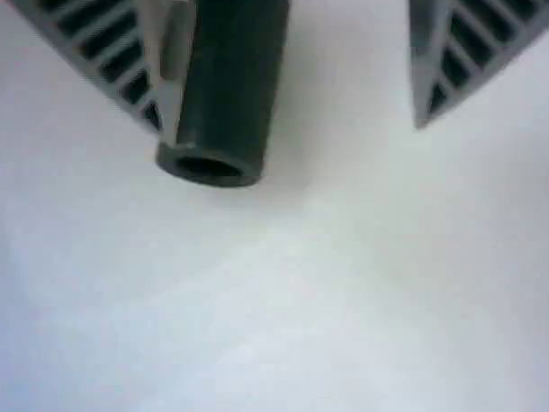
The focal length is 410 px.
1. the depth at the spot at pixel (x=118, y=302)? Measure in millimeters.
214 mm
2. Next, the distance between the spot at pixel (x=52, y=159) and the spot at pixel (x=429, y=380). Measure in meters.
0.224 m
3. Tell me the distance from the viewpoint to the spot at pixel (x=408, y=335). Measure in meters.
0.215 m
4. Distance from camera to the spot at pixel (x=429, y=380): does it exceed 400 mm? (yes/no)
no
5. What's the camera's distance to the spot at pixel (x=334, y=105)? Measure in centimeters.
18.7 cm
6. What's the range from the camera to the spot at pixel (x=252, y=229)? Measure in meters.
0.203 m
